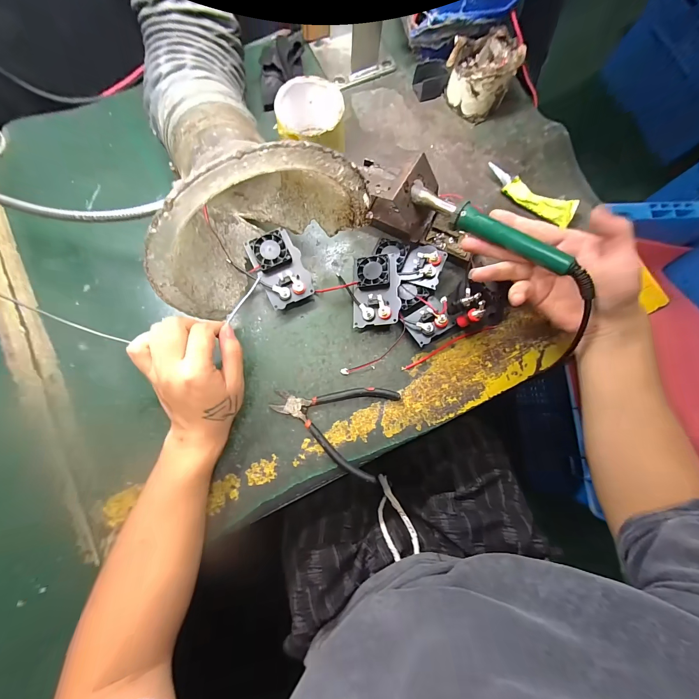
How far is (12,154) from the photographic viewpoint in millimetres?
416

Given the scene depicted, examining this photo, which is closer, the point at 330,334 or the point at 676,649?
the point at 676,649

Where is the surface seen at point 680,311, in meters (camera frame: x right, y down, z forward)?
(0.681, -0.076, 0.631)

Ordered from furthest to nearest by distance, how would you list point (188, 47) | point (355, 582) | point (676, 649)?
point (355, 582)
point (188, 47)
point (676, 649)

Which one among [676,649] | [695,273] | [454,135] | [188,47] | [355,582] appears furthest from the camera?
[695,273]

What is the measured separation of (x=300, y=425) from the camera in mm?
365

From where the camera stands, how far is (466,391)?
37.9 cm

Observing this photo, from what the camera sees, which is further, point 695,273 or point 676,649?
point 695,273

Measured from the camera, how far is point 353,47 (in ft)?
1.377

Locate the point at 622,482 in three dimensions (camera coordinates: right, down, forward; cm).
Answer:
(29.2, 14.2, 32.8)

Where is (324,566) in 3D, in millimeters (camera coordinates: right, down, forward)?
(-33, 289, 406)

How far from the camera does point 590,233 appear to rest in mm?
297

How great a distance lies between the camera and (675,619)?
0.207m

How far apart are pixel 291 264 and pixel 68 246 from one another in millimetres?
284

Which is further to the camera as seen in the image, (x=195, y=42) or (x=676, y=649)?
(x=195, y=42)

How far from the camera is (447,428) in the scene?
494 mm

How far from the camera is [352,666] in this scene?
283 mm

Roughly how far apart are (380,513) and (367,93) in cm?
61.5

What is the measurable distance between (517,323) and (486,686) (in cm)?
35.3

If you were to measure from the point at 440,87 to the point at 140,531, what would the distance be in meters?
0.659

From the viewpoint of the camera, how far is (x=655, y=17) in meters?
1.187

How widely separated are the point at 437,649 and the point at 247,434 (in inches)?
10.94

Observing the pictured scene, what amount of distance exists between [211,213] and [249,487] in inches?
12.60
